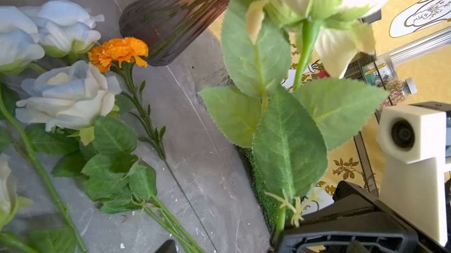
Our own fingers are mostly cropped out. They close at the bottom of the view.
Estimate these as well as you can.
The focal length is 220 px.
How much farther forward along the gripper's pointing direction is the green stem located at (9, 238) than the fingertips?
A. 3 centimeters
B. 6 centimeters
B
Give the horizontal offset in the image from the fingertips to the green stem located at (9, 238).
A. 20 centimeters to the right
B. 20 centimeters to the left
B
What side-to-side motion aligns the claw with the orange marigold located at (123, 50)?
A. 18 centimeters to the left
B. 18 centimeters to the right
A
Does the TCP fall short of the orange marigold located at (123, 50) after 20 centimeters along its heading?
A. No
B. Yes
B
